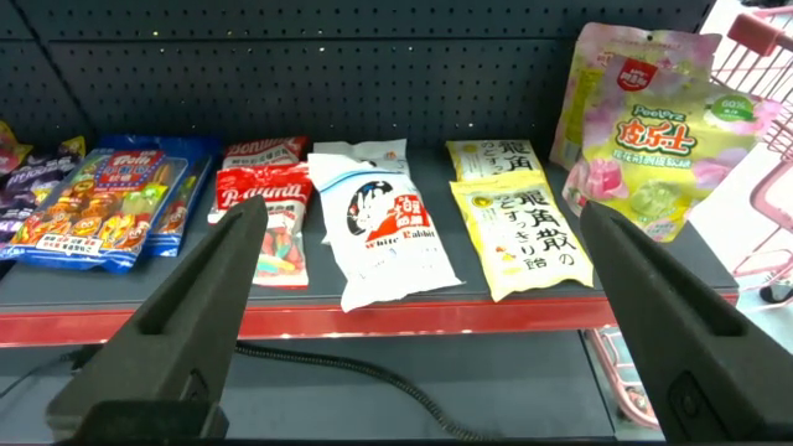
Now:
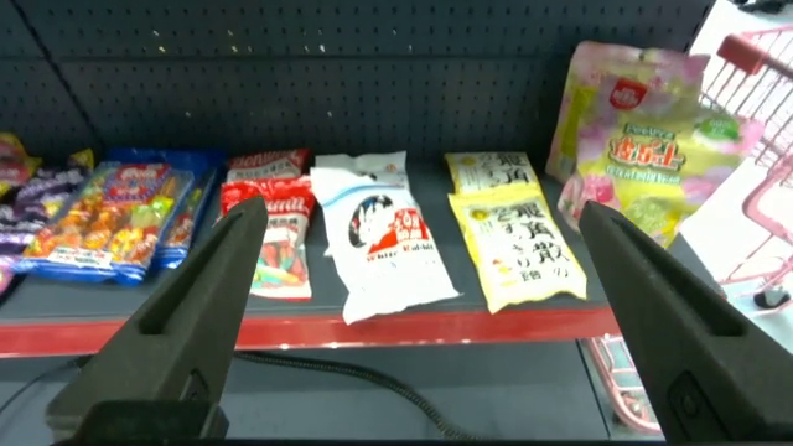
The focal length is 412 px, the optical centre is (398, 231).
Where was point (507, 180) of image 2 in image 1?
[510, 167]
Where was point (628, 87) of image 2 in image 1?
[636, 68]
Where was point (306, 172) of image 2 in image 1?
[304, 159]
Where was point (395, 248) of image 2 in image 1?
[395, 235]
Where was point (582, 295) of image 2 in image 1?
[589, 283]
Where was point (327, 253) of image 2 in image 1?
[325, 240]
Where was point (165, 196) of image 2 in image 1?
[158, 183]
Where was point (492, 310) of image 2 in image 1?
[495, 298]
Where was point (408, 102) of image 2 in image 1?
[408, 87]
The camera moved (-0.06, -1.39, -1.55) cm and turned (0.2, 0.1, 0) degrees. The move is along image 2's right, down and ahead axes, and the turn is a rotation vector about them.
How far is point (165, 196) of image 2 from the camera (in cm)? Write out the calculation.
In image 1: (158, 183)
Lens distortion: small
Corrected for the turn = (158, 183) rotated by (-0.2, -0.1, 0) degrees = (157, 184)
Parallax in y = 184 - 196 = -12 px
Pixels from centre = 184 - 231 = -47 px
Depth = (focal length * move down - pixels from centre * move ahead) / parallax = (412 * (-1.39) - (-47) * (-1.55)) / (-12) = (-572.68 - 72.85) / (-12) = -645.53 / (-12) = 53.8 cm
